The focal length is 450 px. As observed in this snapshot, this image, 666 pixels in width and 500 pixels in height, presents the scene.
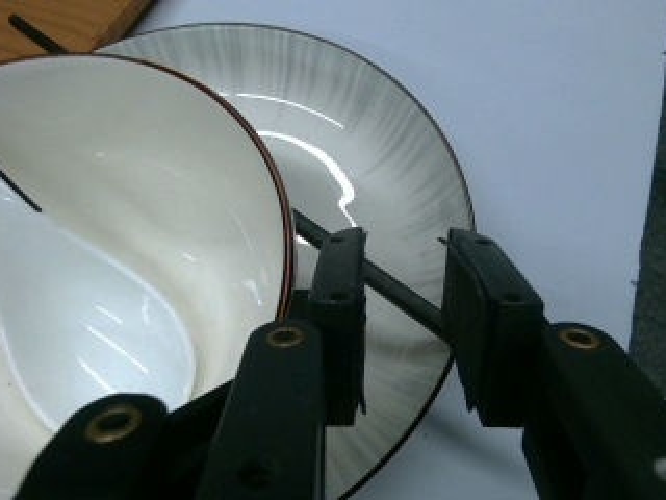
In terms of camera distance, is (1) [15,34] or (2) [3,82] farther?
(1) [15,34]

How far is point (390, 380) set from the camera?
13.5 centimetres

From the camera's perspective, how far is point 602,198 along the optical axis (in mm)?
174

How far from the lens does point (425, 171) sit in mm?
154

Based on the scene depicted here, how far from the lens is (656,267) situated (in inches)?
30.72

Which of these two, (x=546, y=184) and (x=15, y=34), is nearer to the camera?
(x=546, y=184)

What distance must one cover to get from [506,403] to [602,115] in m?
0.166

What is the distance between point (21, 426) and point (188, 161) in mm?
87

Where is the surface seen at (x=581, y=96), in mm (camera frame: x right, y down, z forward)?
(111, -68, 193)

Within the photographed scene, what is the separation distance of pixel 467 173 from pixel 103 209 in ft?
0.439

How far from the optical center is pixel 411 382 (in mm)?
128

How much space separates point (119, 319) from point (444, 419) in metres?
0.105

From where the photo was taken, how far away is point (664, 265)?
78.0cm

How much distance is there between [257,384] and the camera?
6.2 centimetres

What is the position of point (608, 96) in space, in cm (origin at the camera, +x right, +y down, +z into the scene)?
(12.3, -6.9, 19.3)

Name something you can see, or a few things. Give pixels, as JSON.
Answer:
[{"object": "thin black chopstick", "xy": [383, 284]}]

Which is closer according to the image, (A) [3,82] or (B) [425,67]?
(A) [3,82]

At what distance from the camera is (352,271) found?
0.277 feet
